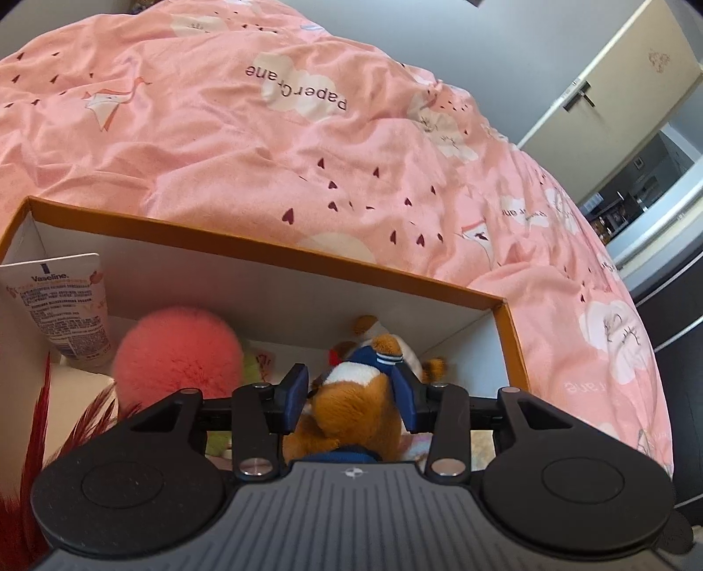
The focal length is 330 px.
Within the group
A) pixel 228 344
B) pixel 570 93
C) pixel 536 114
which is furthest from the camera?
pixel 536 114

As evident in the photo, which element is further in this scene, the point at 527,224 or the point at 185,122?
the point at 527,224

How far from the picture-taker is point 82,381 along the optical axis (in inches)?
5.48

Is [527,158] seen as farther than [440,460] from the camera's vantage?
Yes

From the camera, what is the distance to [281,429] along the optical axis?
0.096 meters

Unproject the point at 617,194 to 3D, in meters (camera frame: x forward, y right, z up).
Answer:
(3.138, 3.502, 1.296)

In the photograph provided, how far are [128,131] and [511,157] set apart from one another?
951 mm

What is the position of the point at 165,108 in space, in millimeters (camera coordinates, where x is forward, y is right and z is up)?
(296, -220, 217)

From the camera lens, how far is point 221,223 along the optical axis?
0.231 m

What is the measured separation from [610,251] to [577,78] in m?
1.935

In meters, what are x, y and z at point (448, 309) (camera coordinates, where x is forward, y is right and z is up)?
(0.216, 0.065, -0.011)

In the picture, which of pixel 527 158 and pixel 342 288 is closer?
pixel 342 288

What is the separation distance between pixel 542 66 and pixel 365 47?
1.384m

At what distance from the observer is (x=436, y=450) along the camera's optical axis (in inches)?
2.63

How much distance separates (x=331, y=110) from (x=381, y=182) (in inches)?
6.09

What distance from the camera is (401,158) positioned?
47.2 cm

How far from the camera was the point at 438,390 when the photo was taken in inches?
4.10

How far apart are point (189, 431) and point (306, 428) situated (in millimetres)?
68

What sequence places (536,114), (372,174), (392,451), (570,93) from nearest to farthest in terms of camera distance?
(392,451) → (372,174) → (570,93) → (536,114)

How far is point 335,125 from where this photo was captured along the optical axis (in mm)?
428

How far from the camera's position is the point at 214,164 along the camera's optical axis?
255 mm

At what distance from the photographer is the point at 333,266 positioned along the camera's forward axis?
0.166 m
